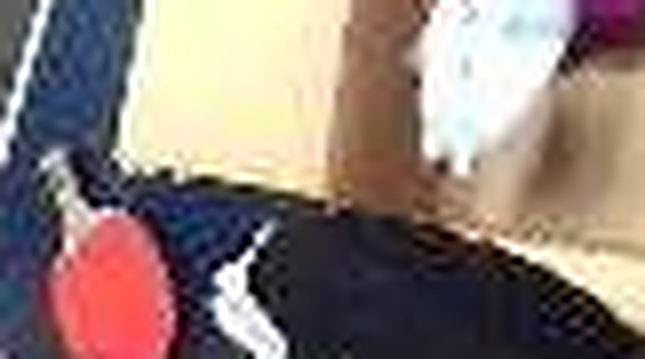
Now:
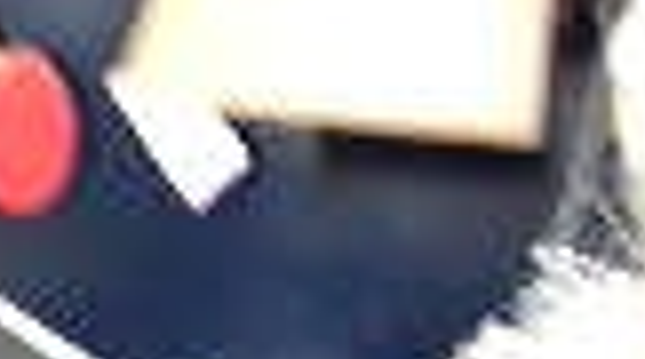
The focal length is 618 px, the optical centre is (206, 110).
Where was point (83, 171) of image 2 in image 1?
[179, 357]
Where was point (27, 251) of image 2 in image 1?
out of view
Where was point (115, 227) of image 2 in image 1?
out of view
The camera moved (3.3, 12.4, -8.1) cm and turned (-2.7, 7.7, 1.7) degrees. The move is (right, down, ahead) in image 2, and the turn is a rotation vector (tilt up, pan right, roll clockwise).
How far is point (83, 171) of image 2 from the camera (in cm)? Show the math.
Same point in image 1: (179, 357)
Lens distortion: too large to triangulate
Estimated depth: about 57.5 cm
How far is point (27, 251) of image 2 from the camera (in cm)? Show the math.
Same point in image 1: out of view, so can't triangulate
Estimated depth: about 59.6 cm
